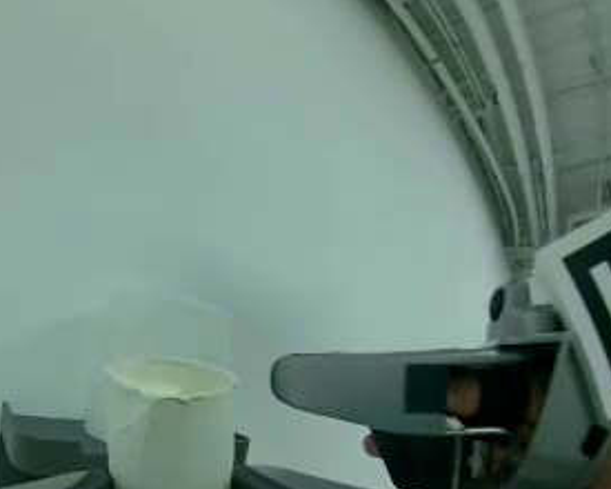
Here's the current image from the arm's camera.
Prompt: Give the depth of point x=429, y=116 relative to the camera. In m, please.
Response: 1.488 m from the camera.

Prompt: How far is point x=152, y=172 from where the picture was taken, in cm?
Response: Roughly 30.3 cm.

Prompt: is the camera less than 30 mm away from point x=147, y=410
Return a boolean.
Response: false

